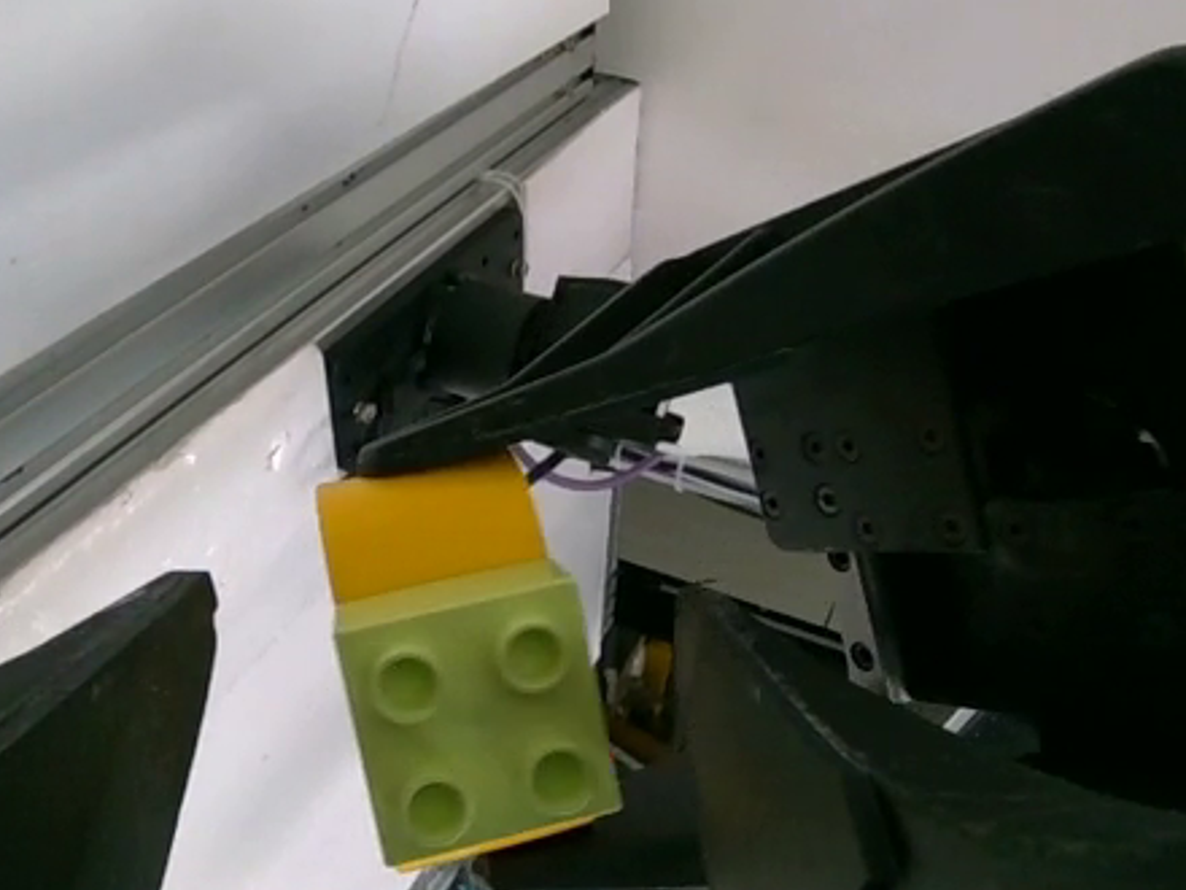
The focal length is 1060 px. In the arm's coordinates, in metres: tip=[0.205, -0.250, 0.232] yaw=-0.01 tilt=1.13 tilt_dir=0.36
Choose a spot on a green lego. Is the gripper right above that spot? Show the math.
Green lego: at (475, 713)
Going straight down, the gripper lands at: (408, 590)
Offset right in the picture ≈ -0.016 m (measured parallel to the ground, though from here the point appears right of the landing spot)
Offset up in the picture ≈ -0.002 m
Picture right, in the arm's axes = (cos(yaw), sin(yaw)) = (cos(-0.01), sin(-0.01)) = (1.000, -0.010)
Picture up, in the arm's axes = (-sin(yaw), cos(yaw)) = (0.010, 1.000)
Move = offset right × picture right + offset up × picture up = -0.016 × (1.000, -0.010) + (-0.002) × (0.010, 1.000) = (-0.016, -0.002) m
New position = tip + move = (0.205, -0.250) + (-0.016, -0.002) = (0.189, -0.252) m
Distance to move = √((-0.016)² + (-0.002)²) = 0.016 m
Lined up (within 0.02 m)? 0.016 < 0.02, so yes
